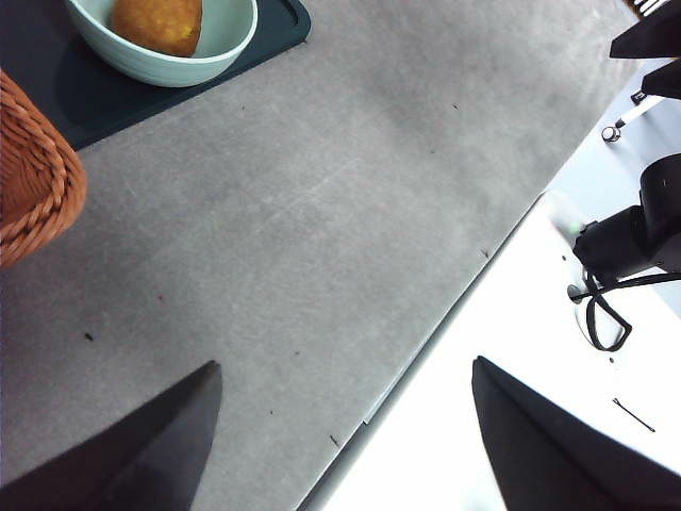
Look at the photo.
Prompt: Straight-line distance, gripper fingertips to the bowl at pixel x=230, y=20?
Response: 31.3 centimetres

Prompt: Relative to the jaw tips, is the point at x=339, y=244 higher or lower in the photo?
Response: higher

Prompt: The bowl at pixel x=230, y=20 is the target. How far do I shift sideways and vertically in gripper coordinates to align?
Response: 8.6 centimetres to the left, 10.7 centimetres up

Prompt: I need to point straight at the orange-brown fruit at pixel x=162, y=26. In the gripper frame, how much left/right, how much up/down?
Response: 12.0 centimetres to the left, 10.0 centimetres up

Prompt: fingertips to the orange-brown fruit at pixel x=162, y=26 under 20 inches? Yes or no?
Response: yes

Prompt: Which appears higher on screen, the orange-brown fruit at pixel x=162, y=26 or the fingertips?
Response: the orange-brown fruit at pixel x=162, y=26

